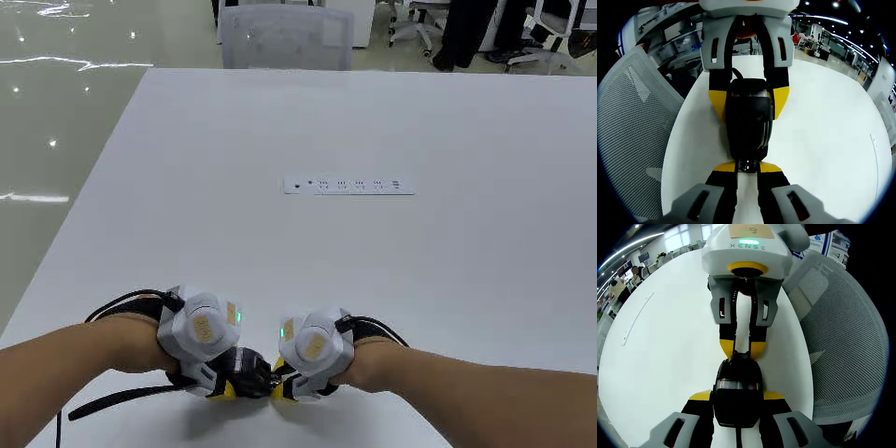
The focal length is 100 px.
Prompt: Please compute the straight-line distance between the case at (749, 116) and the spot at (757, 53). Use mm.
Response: approximately 904mm

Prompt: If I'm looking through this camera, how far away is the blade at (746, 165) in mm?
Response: approximately 104mm

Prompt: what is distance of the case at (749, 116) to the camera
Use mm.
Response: approximately 86mm

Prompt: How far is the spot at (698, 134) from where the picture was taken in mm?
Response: approximately 151mm

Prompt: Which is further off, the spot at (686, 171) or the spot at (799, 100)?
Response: the spot at (799, 100)

